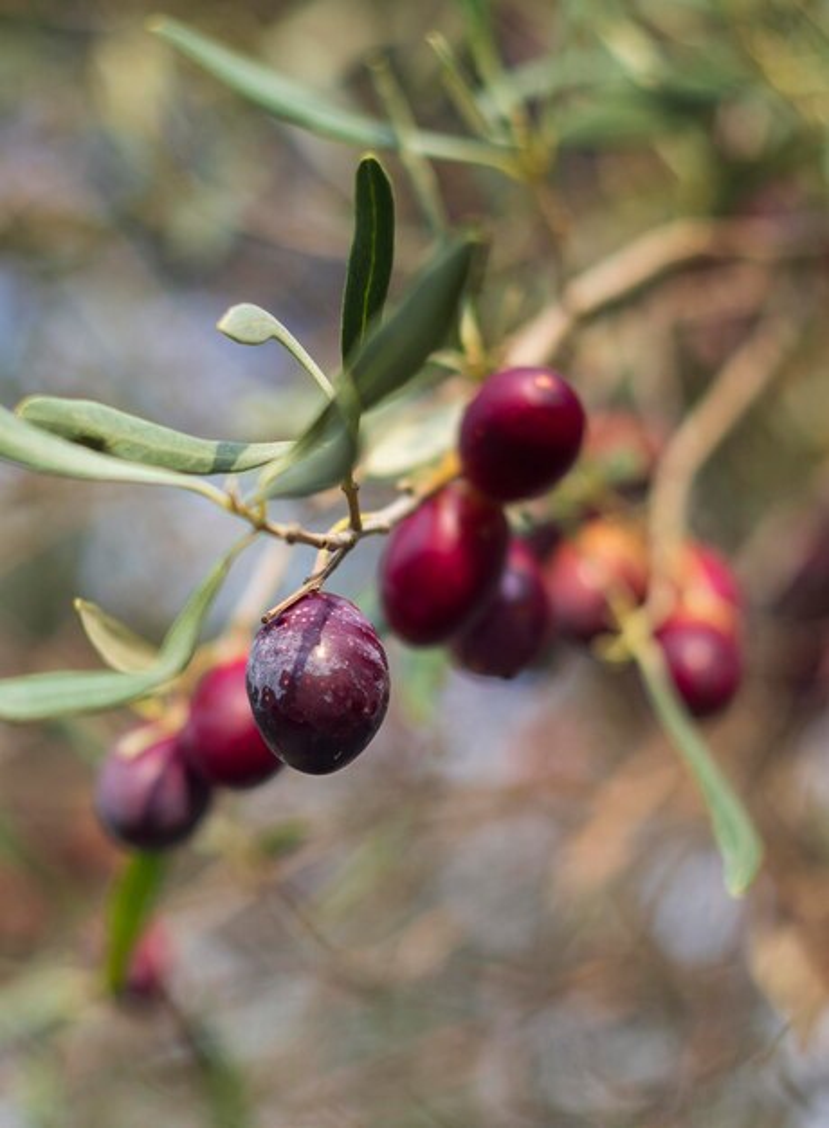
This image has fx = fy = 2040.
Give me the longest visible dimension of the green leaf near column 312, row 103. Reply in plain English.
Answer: Best guess, 5 cm.
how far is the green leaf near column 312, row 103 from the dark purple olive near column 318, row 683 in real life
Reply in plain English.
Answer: Approximately 11 cm.
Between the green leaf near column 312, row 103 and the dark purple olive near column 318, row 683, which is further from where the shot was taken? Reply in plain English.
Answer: The green leaf, it's more distant.
